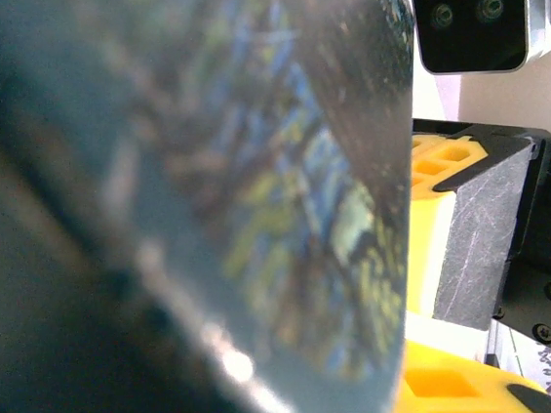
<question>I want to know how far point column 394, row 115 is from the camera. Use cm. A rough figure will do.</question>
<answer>Approx. 8 cm</answer>
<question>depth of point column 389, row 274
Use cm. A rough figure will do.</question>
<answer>Approx. 7 cm</answer>
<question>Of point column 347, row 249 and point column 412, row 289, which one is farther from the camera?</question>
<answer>Point column 412, row 289</answer>
